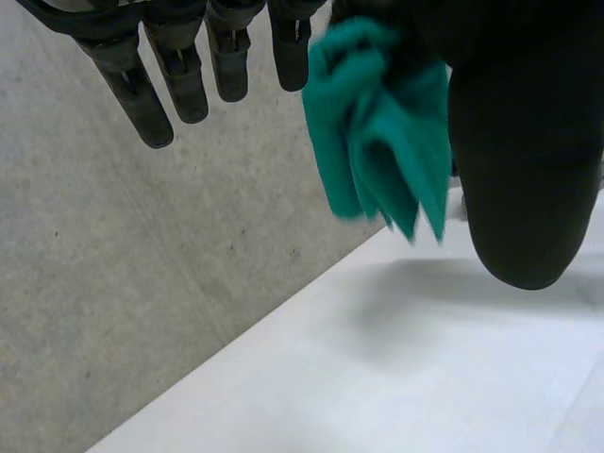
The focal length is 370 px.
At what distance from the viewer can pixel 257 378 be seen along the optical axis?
20.47 inches

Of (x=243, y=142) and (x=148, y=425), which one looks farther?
(x=243, y=142)

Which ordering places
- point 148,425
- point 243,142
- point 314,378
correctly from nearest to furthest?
point 314,378 → point 148,425 → point 243,142

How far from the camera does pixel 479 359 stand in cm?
35.3

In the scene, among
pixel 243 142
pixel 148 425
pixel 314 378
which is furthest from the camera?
pixel 243 142

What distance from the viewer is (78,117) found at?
0.599m

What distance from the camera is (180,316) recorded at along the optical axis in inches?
26.01

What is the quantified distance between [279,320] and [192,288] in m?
0.169

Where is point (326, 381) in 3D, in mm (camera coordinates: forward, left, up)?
(434, -27, -179)

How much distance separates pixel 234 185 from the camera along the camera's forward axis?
0.726 metres

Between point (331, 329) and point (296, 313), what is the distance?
0.130 metres

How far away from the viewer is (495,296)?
0.429 meters

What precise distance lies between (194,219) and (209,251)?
66 millimetres

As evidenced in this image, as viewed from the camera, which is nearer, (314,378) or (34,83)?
(314,378)

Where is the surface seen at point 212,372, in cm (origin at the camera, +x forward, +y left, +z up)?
(61.3, 15.0, -23.7)

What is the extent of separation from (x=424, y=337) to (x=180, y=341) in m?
0.434

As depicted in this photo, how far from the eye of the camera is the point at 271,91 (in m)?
0.777

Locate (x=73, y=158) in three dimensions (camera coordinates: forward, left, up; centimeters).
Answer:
(59.2, 37.0, 11.6)

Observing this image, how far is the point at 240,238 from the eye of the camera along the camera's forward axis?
72.5 cm

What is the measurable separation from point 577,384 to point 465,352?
10.0 centimetres

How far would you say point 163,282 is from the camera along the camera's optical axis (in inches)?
25.62

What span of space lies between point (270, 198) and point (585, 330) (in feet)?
1.843

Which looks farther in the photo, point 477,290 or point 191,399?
point 191,399
